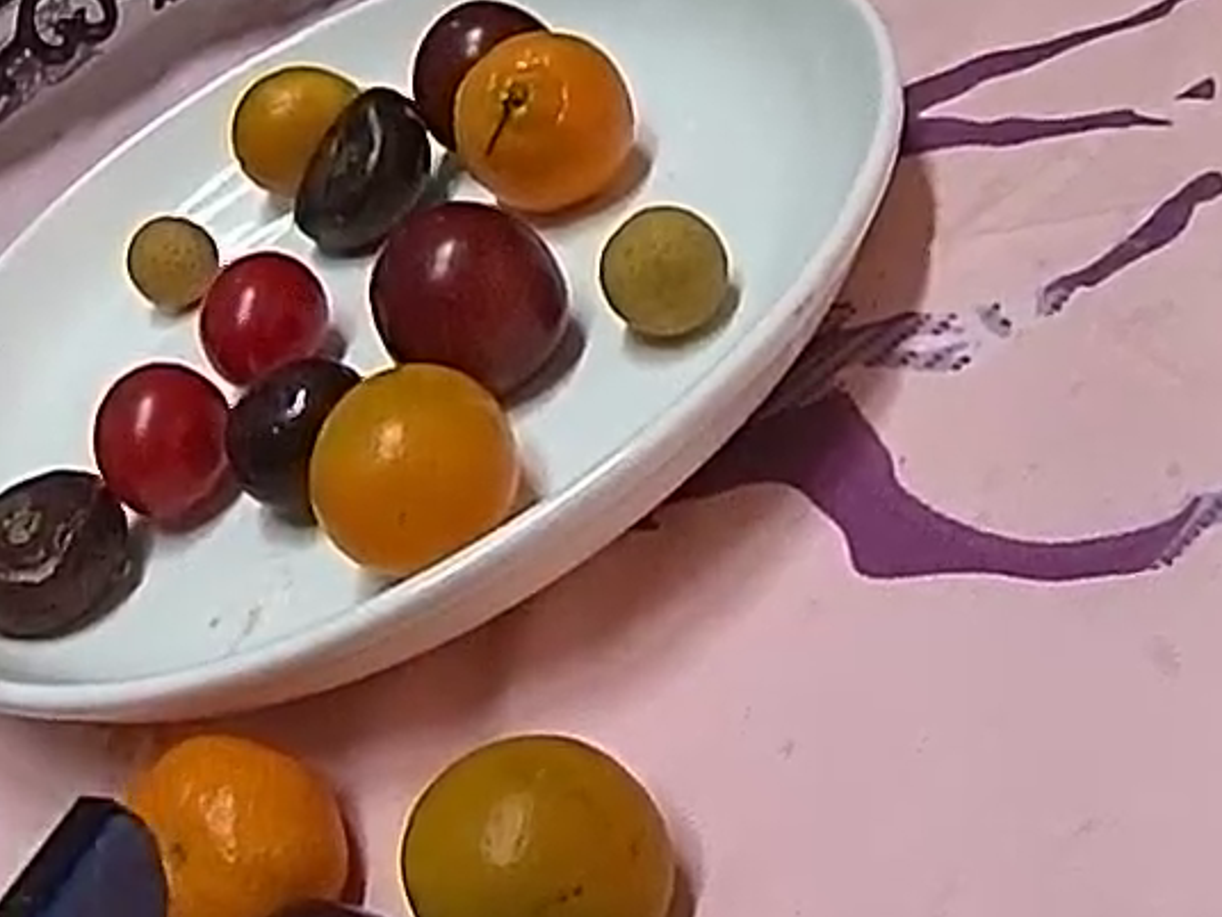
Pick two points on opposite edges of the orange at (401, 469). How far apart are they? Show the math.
True size ≈ 3.6 cm
Opposite edges: (316, 512), (505, 417)
Size in pixels = √((505 − 316)² + (512 − 417)²) = 212 px
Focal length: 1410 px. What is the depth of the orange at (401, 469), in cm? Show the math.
Depth = focal length × true size ÷ size in pixels = 1410 × 3.6 ÷ 212 = 23.9 cm
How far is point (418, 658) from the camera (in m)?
0.242
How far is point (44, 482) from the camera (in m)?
0.274
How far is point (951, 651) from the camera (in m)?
0.210
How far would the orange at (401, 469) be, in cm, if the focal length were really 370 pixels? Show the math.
Depth = focal length × true size ÷ size in pixels = 370 × 3.6 ÷ 212 = 6.3 cm
